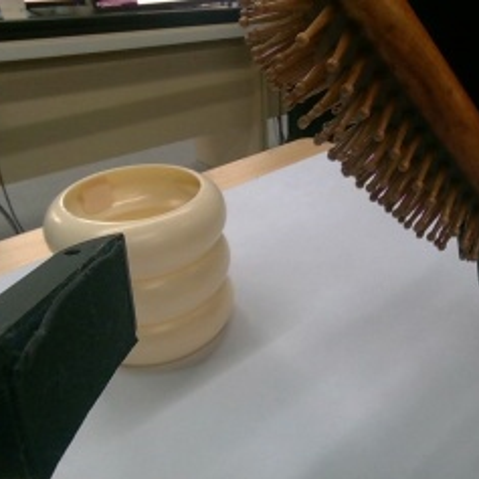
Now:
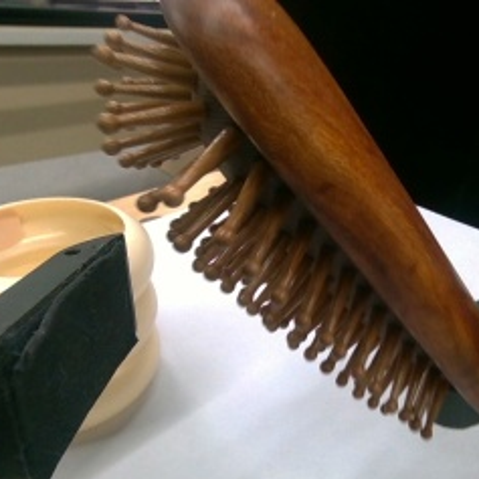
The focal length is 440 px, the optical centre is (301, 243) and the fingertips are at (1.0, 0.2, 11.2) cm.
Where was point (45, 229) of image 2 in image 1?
[131, 194]
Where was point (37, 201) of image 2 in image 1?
[125, 168]
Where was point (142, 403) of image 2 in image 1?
[221, 339]
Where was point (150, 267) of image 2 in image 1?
[223, 221]
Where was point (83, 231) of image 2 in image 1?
[163, 194]
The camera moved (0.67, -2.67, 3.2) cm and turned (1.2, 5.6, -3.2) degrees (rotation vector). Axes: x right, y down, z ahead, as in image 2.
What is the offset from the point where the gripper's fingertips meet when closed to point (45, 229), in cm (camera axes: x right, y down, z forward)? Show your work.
In image 1: (131, 194)
Lens distortion: small
With the camera's turn undone = (131, 194) rotated by (-1.2, -5.6, 3.2) degrees = (83, 190)
Shift in y = 190 - 229 = -39 px
Pixels from centre = 190 - 243 = -53 px
Depth = (focal length × move down - pixels from centre × move ahead) / shift = (440 × (-2.67) - (-53) × 3.2) / (-39) = (-1174.8 - (-169.6)) / (-39) = -1005.2 / (-39) = 25.8 cm
Right of the camera = (x - centre x) × depth / focal length = (45 - 301) × 25.8 / 440 = -15.0 cm
Down from the camera = (y - centre y) × depth / focal length = (229 - 243) × 25.8 / 440 = -0.8 cm
From the fingertips = (right, down, depth) - fingertips = (-15.0, -0.8, 25.8) - (1.0, 0.2, 11.2) = (-16.0, -1.0, 14.6) cm
Would the fingertips close on that exact spot? no
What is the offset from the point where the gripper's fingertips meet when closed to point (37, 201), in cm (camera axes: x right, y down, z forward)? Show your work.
In image 1: (125, 168)
Lens distortion: small
With the camera's turn undone = (125, 168) rotated by (-1.2, -5.6, 3.2) degrees = (78, 163)
Shift in x = 78 - 37 = 41 px
Pixels from centre = 78 - 301 = -223 px
Depth = (focal length × move right - pixels from centre × move ahead) / shift = (440 × 0.67 - (-223) × 3.2) / 41 = (294.8 - (-713.6)) / 41 = 1008.4 / 41 = 24.6 cm
Right of the camera = (x - centre x) × depth / focal length = (37 - 301) × 24.6 / 440 = -14.8 cm
Down from the camera = (y - centre y) × depth / focal length = (201 - 243) × 24.6 / 440 = -2.3 cm
From the fingertips = (right, down, depth) - fingertips = (-14.8, -2.3, 24.6) - (1.0, 0.2, 11.2) = (-15.8, -2.5, 13.4) cm
Would the fingertips close on that exact spot? no
